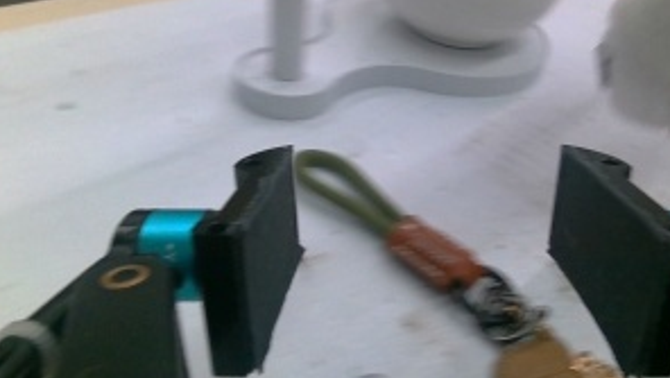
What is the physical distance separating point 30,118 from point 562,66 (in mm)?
345

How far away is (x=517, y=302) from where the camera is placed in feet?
0.62

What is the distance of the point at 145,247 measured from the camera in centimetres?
8.2

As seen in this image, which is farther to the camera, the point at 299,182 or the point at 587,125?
the point at 587,125

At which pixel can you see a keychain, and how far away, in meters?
[424, 252], 0.198 meters

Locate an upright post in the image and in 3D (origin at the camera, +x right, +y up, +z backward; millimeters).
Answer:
(293,1), at (-21, 96, -251)

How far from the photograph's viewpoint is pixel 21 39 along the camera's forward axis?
0.31 m

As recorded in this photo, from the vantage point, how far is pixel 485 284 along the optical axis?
19.1 cm

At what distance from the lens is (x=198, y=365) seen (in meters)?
0.17

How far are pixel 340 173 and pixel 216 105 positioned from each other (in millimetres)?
87

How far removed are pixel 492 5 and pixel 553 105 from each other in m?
0.08

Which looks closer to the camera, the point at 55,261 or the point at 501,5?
the point at 55,261

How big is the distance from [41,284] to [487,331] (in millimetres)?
165

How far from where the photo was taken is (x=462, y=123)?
0.952ft

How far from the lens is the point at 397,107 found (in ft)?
0.97

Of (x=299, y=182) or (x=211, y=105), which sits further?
(x=211, y=105)

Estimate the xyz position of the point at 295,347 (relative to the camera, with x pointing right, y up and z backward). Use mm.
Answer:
(-14, -56, -178)

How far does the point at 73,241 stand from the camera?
20.3 centimetres

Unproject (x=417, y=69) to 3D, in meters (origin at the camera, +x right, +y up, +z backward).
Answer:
(0.052, 0.076, -0.306)
